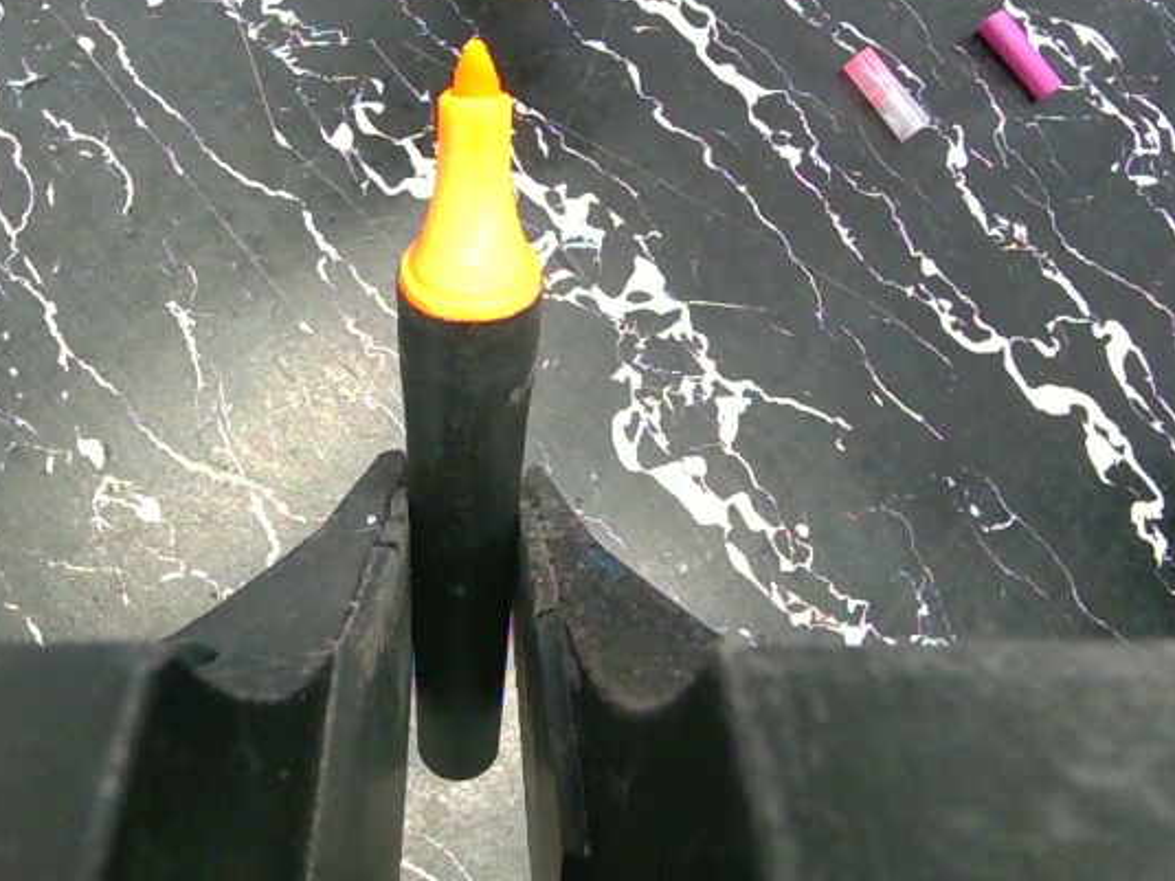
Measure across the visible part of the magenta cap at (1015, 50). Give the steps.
Real span ≈ 4.4 cm
Edge pixels: (987, 16), (1053, 95)
Apparent span = √((1053 − 987)² + (95 − 16)²) = 103 px
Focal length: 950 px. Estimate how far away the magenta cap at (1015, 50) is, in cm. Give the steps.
Depth = focal length × real span / apparent span = 950 × 4.4 / 103 = 40.6 cm
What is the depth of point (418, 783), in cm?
25.9
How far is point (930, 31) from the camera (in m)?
0.401
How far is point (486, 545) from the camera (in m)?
0.119
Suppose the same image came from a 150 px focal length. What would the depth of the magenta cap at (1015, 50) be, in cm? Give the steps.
Depth = focal length × real span / apparent span = 150 × 4.4 / 103 = 6.4 cm
